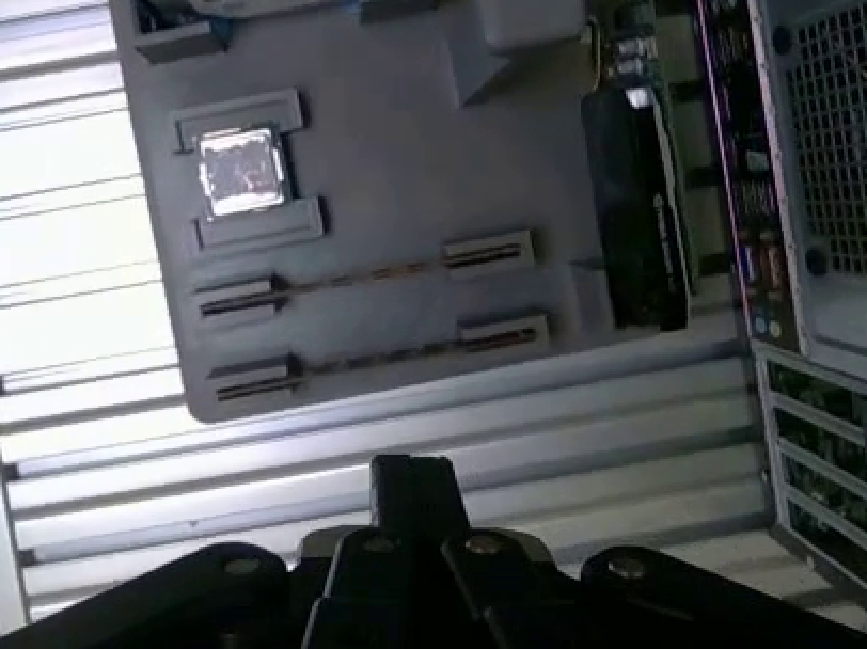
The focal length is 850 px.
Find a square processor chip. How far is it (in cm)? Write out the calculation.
Location: (246, 180)
Opposite edges: (234, 131), (250, 213)
Apparent span = √((250 - 234)² + (213 - 131)²) = 84 px
Actual span ≈ 3.5 cm
Depth = focal length × actual span / apparent span = 850 × 3.5 / 84 = 35.4 cm
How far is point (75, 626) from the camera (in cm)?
9.4
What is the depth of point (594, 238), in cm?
36.9
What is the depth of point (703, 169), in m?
0.38
